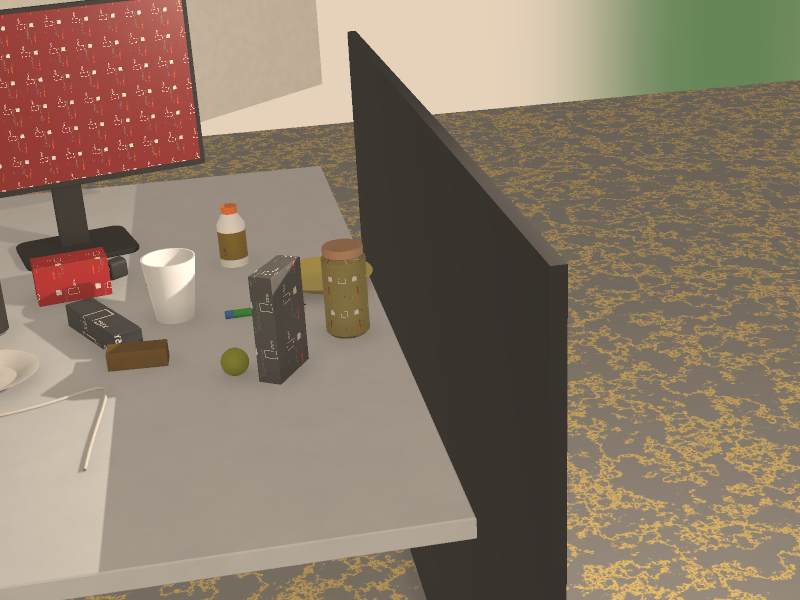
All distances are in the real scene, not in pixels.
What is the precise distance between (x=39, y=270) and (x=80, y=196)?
30.9 cm

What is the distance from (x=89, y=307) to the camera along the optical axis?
6.382 ft

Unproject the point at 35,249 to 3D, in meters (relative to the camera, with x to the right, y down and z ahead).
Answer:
(-0.725, -0.100, 2.324)

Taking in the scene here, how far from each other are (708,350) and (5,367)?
233.7 centimetres

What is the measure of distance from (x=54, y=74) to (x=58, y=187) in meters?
0.219

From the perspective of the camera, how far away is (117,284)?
2.149 metres

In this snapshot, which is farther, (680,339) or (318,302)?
(680,339)

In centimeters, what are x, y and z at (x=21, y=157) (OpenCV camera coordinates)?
(-72.1, -27.2, 222.7)

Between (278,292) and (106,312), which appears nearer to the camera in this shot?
(278,292)

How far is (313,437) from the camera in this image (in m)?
1.578

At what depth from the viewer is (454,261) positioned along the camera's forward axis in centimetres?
178.0

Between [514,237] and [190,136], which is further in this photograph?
[190,136]

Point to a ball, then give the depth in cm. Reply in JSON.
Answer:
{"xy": [234, 361], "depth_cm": 174.2}

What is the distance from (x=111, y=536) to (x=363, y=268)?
63.3cm

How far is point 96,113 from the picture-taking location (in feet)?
7.422

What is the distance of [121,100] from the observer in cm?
227.5

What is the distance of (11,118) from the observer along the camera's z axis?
2196 millimetres

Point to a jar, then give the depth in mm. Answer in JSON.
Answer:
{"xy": [345, 288], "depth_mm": 1833}

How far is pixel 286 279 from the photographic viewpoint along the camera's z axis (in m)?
1.711
